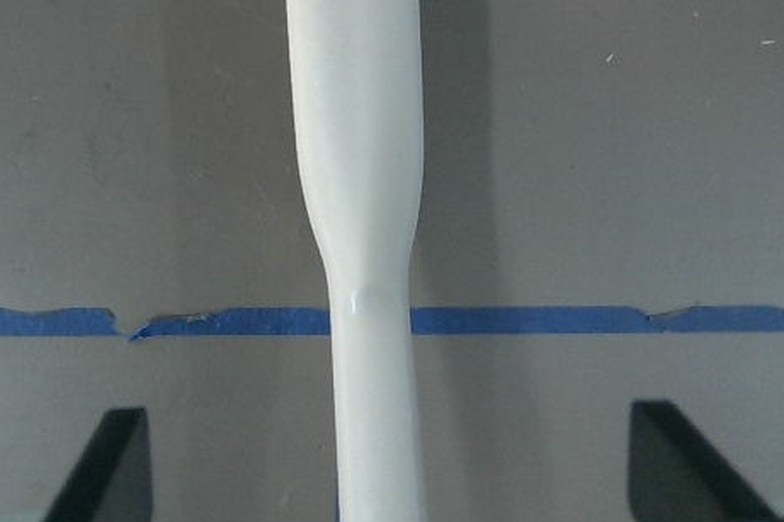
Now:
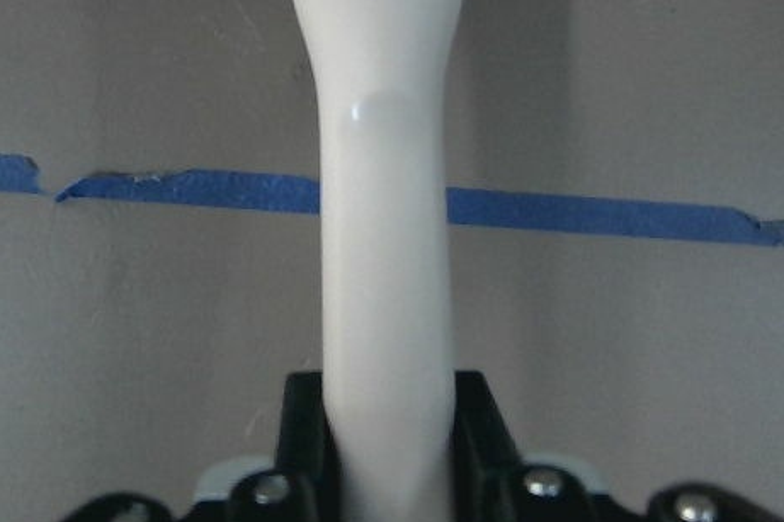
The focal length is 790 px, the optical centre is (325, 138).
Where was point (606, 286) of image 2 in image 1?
[541, 372]
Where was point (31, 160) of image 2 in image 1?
[110, 311]
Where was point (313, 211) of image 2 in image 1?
[322, 334]
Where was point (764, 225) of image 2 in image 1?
[652, 317]
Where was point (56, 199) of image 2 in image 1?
[130, 339]
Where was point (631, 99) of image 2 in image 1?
[547, 233]
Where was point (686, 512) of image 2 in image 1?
on the gripper
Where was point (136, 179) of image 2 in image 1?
[189, 319]
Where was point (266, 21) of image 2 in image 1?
[277, 196]
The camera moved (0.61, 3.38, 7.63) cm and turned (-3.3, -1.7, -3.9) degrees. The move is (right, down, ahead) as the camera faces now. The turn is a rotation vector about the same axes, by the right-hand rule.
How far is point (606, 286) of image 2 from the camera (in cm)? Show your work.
Same point in image 1: (541, 372)
Lens distortion: small
Corrected for the turn = (541, 372) rotated by (3.3, 1.7, 3.9) degrees = (548, 340)
Parallax in x = 548 − 606 = -58 px
Pixels from centre = 548 − 325 = 223 px
Depth = (focal length × move right − pixels from centre × move ahead) / parallax = (790 × 0.61 − 223 × 7.63) / (-58) = (481.9 − 1701.49) / (-58) = -1219.59 / (-58) = 21.0 cm
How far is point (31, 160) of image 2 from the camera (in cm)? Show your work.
Same point in image 1: (110, 311)
Lens distortion: small
Corrected for the turn = (110, 311) rotated by (3.3, 1.7, 3.9) degrees = (128, 249)
Parallax in x = 128 − 31 = 97 px
Pixels from centre = 128 − 325 = -197 px
Depth = (focal length × move right − pixels from centre × move ahead) / parallax = (790 × 0.61 − (-197) × 7.63) / 97 = (481.9 − (-1503.11)) / 97 = 1985.01 / 97 = 20.5 cm
